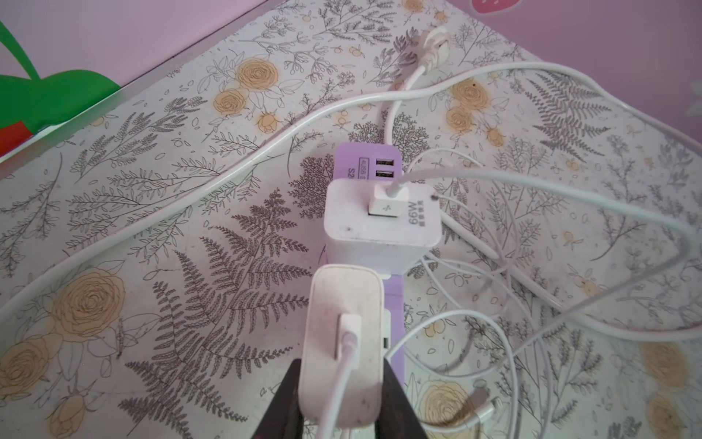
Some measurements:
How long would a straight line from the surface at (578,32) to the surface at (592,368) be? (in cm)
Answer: 35.5 centimetres
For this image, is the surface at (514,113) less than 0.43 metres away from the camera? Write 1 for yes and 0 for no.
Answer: 1
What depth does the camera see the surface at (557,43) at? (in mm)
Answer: 316 millimetres
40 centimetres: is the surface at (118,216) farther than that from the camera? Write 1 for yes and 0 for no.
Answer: 0
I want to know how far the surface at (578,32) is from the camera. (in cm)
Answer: 29.9 centimetres
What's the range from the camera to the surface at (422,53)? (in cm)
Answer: 24.3 centimetres
